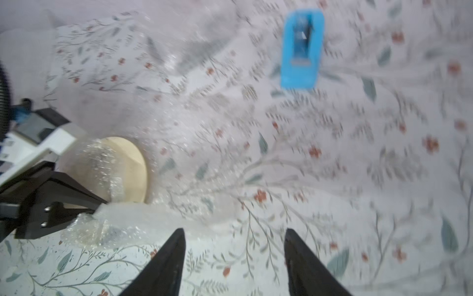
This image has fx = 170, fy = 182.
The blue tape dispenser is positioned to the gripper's right.
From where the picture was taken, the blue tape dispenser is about 0.23 meters away.
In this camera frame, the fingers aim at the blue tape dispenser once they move up.
